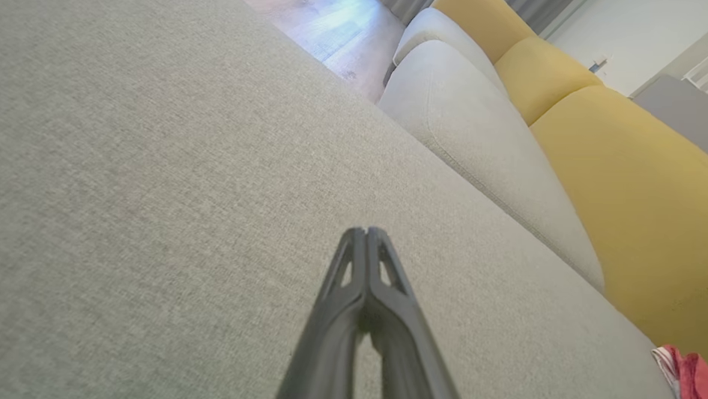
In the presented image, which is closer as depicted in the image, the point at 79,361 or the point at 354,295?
the point at 354,295

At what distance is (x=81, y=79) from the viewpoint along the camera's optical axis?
186 millimetres

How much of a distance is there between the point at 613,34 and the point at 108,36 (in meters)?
2.716

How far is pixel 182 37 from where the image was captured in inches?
10.44

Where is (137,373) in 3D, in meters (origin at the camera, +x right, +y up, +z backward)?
(-0.076, -0.061, -0.126)

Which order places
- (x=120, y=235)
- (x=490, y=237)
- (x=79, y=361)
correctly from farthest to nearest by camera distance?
(x=490, y=237)
(x=120, y=235)
(x=79, y=361)

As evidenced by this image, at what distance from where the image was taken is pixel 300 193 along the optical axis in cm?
22.7

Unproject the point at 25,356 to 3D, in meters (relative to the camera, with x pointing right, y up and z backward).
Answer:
(-0.103, -0.049, -0.111)

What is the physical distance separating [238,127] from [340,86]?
0.190m

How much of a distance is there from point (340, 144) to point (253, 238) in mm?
133

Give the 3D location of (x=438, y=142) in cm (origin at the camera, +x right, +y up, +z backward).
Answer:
(14.9, 10.1, -64.3)

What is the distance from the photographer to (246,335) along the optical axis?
0.507 feet

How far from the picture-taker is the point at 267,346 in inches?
6.18

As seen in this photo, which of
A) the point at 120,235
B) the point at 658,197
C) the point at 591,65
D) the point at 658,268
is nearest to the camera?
the point at 120,235

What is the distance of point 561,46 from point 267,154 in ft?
10.232

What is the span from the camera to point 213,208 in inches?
7.20

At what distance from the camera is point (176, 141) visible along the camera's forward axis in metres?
0.196

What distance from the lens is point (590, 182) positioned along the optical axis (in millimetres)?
1062

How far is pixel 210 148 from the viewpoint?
0.676ft

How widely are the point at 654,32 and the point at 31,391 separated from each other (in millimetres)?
2529

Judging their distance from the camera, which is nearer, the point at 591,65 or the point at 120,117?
the point at 120,117

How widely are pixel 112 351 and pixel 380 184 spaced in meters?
0.206

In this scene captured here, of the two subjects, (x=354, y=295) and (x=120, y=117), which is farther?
(x=120, y=117)
